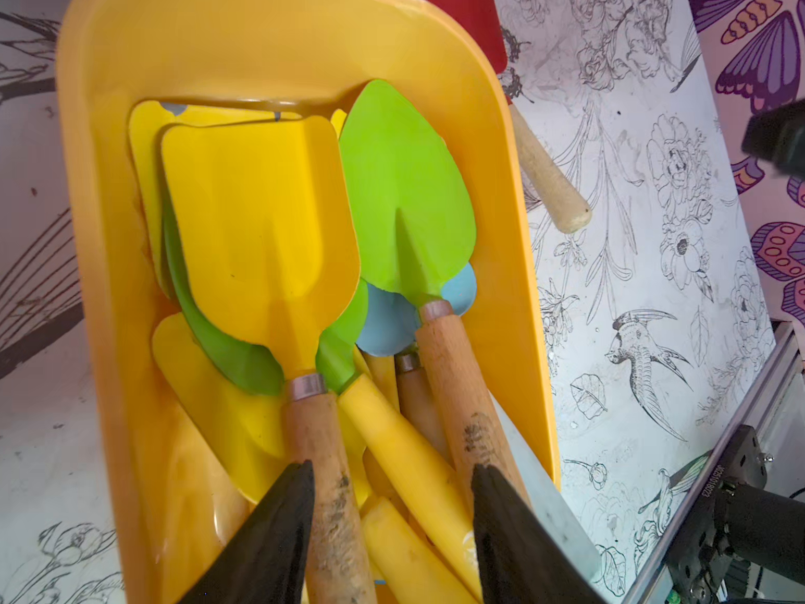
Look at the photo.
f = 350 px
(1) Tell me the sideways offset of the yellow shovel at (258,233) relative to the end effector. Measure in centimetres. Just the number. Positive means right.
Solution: -5.6
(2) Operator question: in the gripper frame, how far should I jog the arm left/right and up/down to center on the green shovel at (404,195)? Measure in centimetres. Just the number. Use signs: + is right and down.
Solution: [0.4, -4.6]
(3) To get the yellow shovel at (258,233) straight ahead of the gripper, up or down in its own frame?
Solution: up
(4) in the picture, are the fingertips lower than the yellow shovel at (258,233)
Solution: yes
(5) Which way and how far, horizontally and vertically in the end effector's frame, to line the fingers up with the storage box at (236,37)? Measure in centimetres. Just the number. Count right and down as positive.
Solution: [-6.1, -10.6]
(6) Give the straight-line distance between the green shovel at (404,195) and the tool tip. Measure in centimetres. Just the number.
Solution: 12.2
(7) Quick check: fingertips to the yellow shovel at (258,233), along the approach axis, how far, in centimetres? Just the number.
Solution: 7.6
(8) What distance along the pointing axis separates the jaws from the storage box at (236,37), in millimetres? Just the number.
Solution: 97
